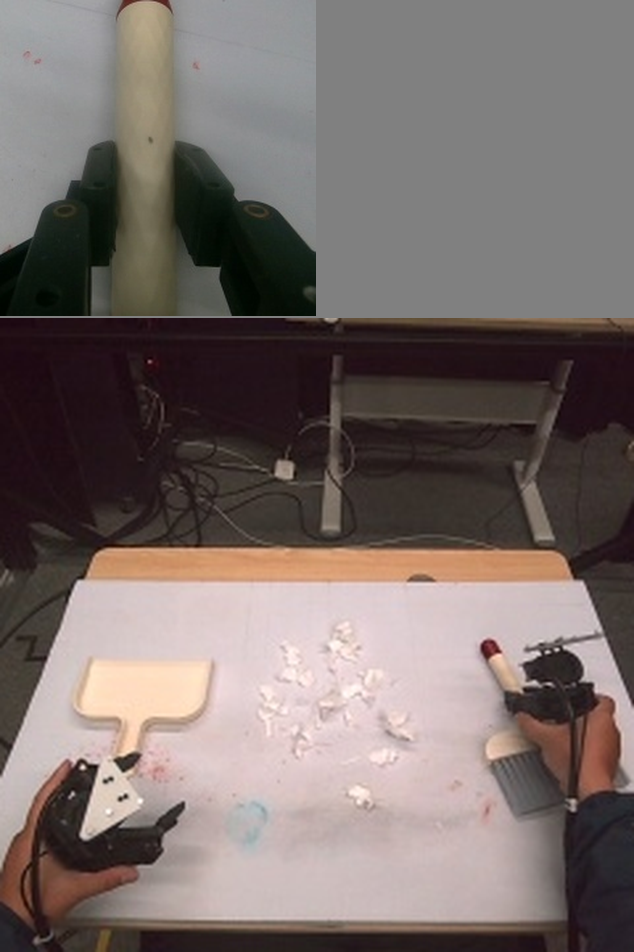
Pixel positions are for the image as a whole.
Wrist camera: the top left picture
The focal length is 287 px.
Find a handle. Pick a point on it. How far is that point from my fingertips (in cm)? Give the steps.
Where the fingertips would meet: at (143, 174), depth ≈ 11.2 cm
Handle: at (145, 86), depth ≈ 9.3 cm
Forward = object depth − fingertip depth = 9.3 − 11.2 = -1.9 cm
Right of the fingertips ≈ -0.1 cm
Down from the fingertips ≈ -3.0 cm
Straight-line distance = √(forward² + right² + down²) = √((-1.9)² + (-0.1)² + (-3.0)²) = 3.6 cm
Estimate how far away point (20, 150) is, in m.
0.12
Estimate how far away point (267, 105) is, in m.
0.12
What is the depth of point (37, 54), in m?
0.13
